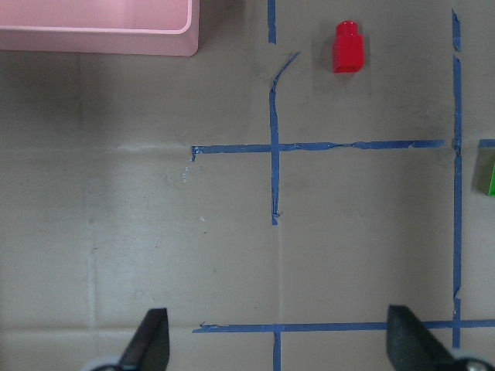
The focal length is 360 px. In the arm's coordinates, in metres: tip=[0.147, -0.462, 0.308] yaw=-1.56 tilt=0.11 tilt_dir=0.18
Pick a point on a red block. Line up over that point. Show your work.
Red block: pixel (346, 47)
Spot straight below the gripper: (264, 233)
Offset right in the picture ≈ 0.103 m
Offset up in the picture ≈ 0.230 m
Picture right, in the arm's axes = (cos(yaw), sin(yaw)) = (cos(-1.56), sin(-1.56)) = (0.011, -1.000)
Picture up, in the arm's axes = (-sin(yaw), cos(yaw)) = (1.000, 0.011)
Move = offset right · picture right + offset up · picture up = 0.103 · (0.011, -1.000) + 0.230 · (1.000, 0.011) = (0.231, -0.100) m
Target = tip + move = (0.147, -0.462) + (0.231, -0.100) = (0.378, -0.562) m
Length of the move = √(0.231² + (-0.100)²) = 0.252 m
Lined up before moving (within 0.02 m)? 0.252 ≥ 0.02, so no
